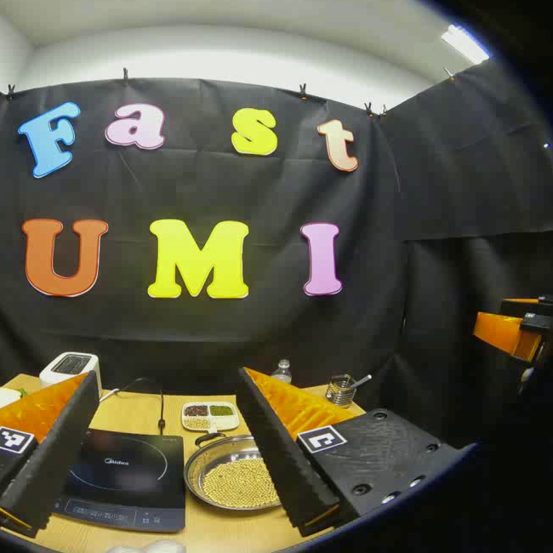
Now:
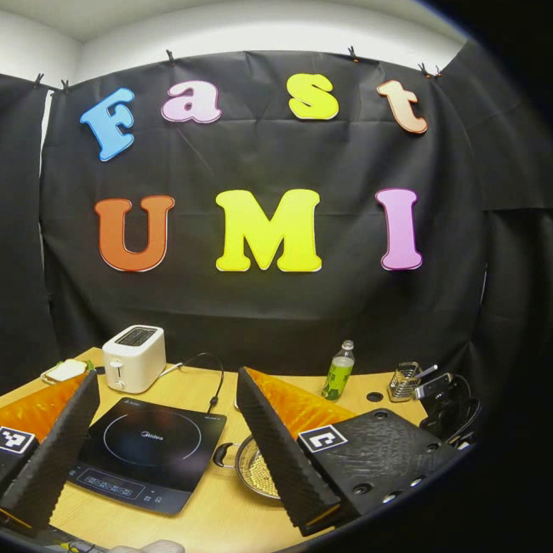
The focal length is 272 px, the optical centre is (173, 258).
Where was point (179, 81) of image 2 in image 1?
[128, 102]
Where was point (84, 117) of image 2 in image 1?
[23, 128]
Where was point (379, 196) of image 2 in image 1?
[303, 229]
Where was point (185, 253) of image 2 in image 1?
[115, 279]
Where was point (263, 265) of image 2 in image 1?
[193, 292]
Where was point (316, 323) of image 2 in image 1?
[243, 345]
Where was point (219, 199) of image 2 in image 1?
[153, 227]
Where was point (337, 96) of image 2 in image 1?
[278, 133]
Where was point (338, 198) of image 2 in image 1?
[265, 230]
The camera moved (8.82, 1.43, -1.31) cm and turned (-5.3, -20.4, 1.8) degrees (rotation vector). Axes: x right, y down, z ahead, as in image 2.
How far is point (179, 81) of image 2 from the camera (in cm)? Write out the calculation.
Same point in image 1: (128, 102)
Lens distortion: too large to triangulate
Estimated depth ≈ 86.6 cm
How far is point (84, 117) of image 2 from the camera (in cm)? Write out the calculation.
Same point in image 1: (23, 128)
Lens distortion: too large to triangulate
Estimated depth ≈ 100.7 cm
